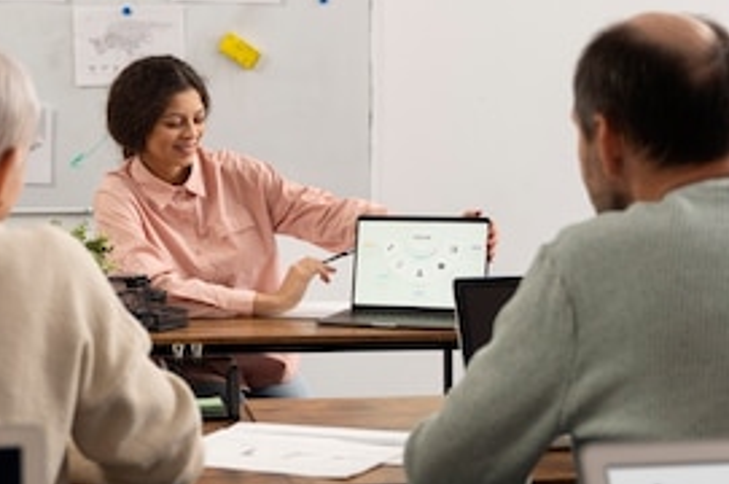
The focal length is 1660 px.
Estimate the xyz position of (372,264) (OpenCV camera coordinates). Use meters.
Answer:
(0.02, 0.06, 4.55)

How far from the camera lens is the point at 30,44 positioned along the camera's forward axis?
5.17m

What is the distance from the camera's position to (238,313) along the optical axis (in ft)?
14.6

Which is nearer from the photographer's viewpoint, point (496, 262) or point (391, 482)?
point (391, 482)

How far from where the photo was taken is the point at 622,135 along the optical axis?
2117 mm

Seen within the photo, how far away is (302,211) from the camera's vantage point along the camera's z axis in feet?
15.8

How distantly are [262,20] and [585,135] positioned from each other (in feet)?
10.6

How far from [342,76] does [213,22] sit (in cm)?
45

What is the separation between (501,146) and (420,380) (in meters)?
0.81

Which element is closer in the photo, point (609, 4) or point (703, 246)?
point (703, 246)

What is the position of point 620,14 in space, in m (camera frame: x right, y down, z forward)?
(0.83, -0.74, 5.46)

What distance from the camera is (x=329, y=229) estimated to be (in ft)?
15.9

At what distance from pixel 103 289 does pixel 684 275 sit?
770 mm

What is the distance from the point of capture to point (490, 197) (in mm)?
5405

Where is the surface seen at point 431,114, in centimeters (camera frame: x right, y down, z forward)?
(22, -41, 538)

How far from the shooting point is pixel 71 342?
2149mm

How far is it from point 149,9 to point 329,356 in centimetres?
125

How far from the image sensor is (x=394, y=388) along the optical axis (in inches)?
214

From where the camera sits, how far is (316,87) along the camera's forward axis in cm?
534

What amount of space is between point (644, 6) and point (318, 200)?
140cm

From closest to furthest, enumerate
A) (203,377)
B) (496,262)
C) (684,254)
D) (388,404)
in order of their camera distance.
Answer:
(684,254), (388,404), (203,377), (496,262)

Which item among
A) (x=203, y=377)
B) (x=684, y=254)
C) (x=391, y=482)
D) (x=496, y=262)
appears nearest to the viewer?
(x=684, y=254)
